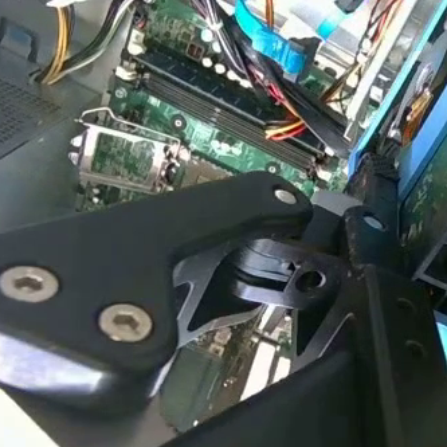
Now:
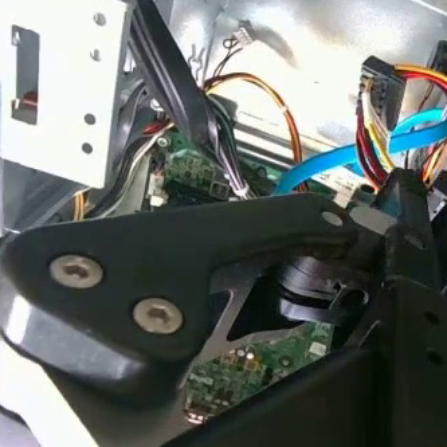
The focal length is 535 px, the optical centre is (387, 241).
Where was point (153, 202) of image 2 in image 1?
[132, 50]
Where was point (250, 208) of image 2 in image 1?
on the gripper
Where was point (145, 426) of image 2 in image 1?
on the gripper
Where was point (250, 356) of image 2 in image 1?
hidden
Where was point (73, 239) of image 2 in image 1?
on the gripper
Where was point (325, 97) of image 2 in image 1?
out of view
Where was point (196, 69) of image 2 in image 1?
out of view
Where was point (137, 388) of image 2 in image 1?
on the gripper
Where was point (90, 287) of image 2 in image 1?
on the gripper
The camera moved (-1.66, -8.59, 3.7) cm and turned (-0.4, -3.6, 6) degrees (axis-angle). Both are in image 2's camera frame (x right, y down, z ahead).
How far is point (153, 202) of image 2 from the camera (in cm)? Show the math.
Match in image 1: (132, 50)
Lens distortion: small
Corrected for the turn = (132, 50) rotated by (0.4, 3.6, -6) degrees = (153, 77)
Disparity in y = 77 - 202 = -125 px
Pixels from centre = 77 - 241 = -164 px
Depth = (focal length * move down - pixels from centre * move ahead) / disparity = (535 * (-8.59) - (-164) * 3.7) / (-125) = (-4595.65 - (-606.8)) / (-125) = -3988.85 / (-125) = 31.9 cm
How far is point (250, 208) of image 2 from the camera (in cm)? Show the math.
Match in image 1: it moves with the camera, so can't triangulate
Estimated depth ≈ 10.2 cm
